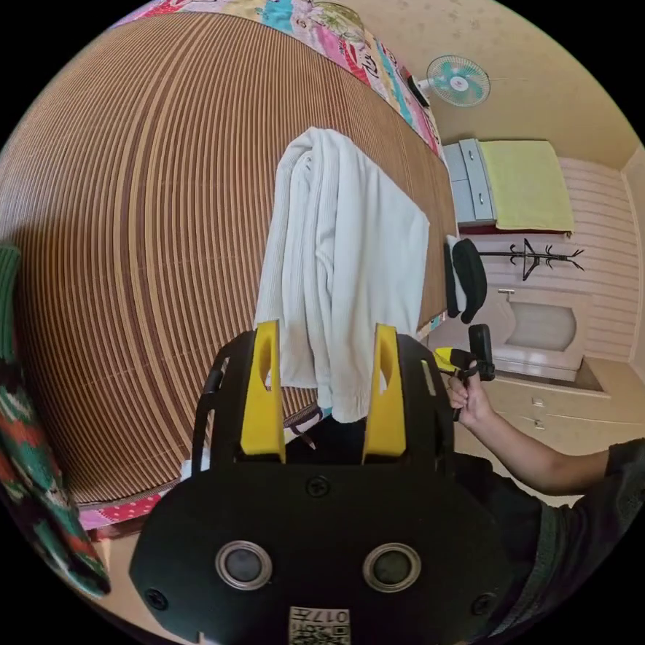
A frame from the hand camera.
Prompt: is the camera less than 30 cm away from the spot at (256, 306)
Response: yes

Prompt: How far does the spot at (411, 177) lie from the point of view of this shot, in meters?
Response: 0.49

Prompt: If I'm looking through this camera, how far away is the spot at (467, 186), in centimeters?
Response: 133

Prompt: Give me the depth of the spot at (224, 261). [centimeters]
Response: 19

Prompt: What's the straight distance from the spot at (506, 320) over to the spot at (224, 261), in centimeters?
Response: 268

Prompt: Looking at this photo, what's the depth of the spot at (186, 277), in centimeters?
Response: 17

